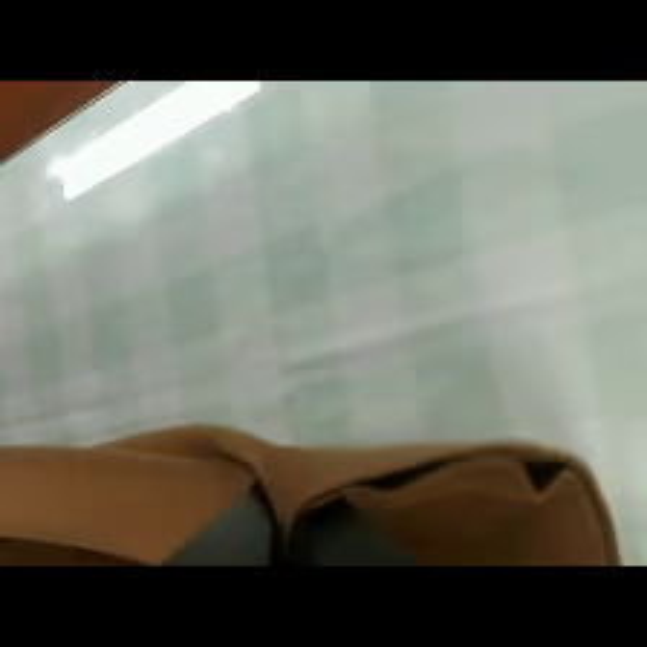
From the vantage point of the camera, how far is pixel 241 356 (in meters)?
0.39

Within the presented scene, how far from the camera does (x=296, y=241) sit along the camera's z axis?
363 millimetres

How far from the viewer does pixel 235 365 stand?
390 millimetres

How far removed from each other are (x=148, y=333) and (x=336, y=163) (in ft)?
0.55

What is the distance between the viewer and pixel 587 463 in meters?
0.28

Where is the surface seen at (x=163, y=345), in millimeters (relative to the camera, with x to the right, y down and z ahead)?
(-76, -9, 425)

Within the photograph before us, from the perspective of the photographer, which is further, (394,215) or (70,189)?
(70,189)

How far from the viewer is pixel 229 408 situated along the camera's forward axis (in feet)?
1.29

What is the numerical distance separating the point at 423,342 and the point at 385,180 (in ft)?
0.27

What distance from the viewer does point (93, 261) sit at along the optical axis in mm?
467

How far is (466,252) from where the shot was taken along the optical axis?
0.30 metres

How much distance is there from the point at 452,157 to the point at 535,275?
7.0 cm

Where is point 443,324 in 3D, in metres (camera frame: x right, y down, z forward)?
(0.077, -0.016, 0.313)

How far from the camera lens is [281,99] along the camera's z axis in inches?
14.53

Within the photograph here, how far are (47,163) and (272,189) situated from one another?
0.713 feet

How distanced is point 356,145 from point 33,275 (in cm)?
29.0

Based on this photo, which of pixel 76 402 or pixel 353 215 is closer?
pixel 353 215

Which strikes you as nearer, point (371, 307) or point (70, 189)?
point (371, 307)

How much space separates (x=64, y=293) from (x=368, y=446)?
27.0cm

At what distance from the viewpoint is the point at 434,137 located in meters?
0.32

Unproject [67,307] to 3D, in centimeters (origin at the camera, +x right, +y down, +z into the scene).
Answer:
(-15.6, -3.8, 48.5)
